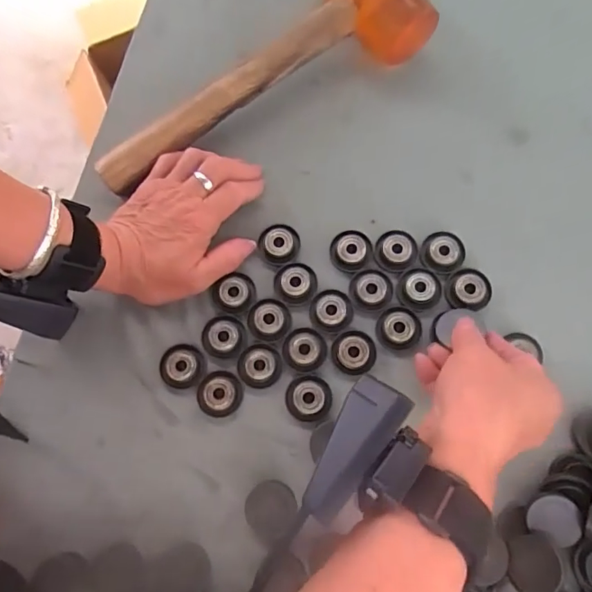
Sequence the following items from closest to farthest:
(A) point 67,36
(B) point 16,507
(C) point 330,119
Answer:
(B) point 16,507, (C) point 330,119, (A) point 67,36

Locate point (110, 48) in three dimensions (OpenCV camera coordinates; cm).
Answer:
(-42.2, -56.3, 109.3)

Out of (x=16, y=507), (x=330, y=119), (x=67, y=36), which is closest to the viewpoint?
(x=16, y=507)

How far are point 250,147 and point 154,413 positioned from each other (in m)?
0.219

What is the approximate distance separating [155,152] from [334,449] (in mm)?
267

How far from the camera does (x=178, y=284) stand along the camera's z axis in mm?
340

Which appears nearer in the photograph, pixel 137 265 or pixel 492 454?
pixel 492 454

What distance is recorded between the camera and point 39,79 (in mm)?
1304

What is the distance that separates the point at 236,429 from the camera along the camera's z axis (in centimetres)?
34.0

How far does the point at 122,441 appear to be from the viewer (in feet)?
1.121

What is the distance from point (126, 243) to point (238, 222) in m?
0.086

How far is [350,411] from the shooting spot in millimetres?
232

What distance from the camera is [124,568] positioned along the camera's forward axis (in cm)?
32.0

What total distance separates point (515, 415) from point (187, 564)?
23.0cm

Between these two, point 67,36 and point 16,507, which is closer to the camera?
point 16,507

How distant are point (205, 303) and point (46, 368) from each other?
127 mm

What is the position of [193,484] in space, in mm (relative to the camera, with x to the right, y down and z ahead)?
(-71, 130, 333)

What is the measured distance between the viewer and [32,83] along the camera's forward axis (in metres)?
1.318

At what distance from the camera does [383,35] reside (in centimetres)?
38.5

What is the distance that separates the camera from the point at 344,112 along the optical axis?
40.1cm

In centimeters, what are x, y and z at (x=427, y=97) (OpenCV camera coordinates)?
(11.0, -16.7, 40.4)

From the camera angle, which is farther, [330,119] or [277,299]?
[330,119]
